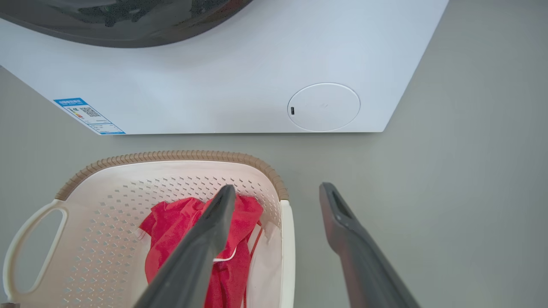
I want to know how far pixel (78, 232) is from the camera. Approximately 25.5 centimeters.
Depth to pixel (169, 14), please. Approximately 22.2 centimeters.
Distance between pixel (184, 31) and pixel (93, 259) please Approximately 30.8 centimeters.
